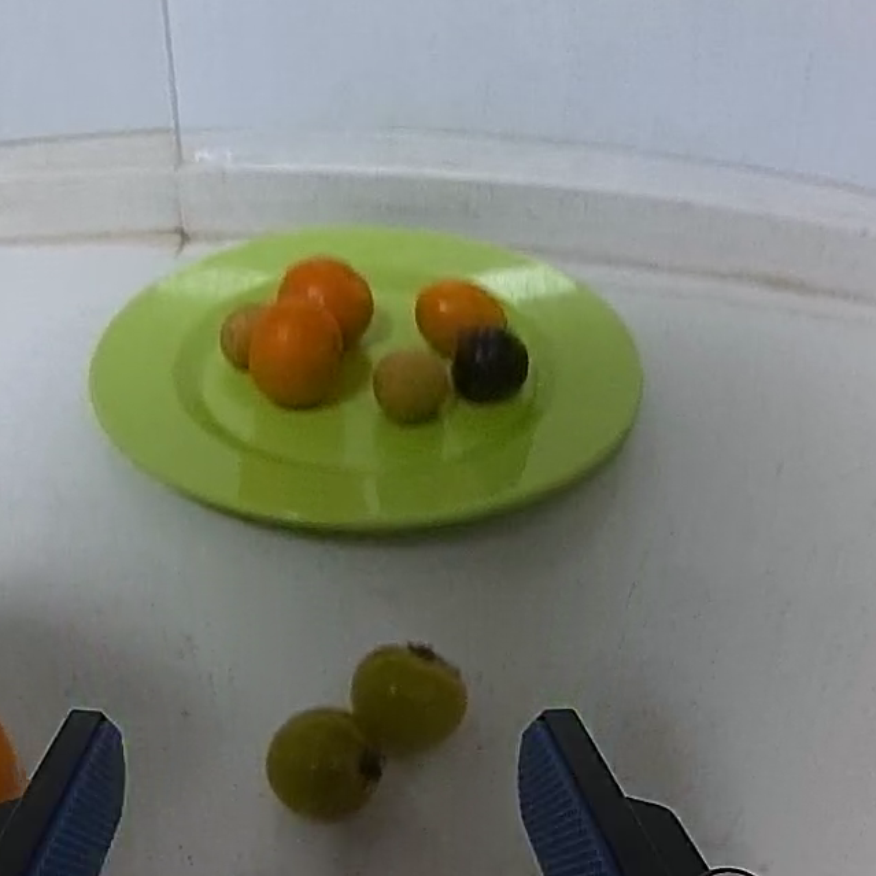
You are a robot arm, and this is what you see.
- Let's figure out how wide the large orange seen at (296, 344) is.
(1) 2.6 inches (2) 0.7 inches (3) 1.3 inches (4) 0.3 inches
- 3
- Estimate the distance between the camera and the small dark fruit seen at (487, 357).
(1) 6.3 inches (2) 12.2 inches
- 2
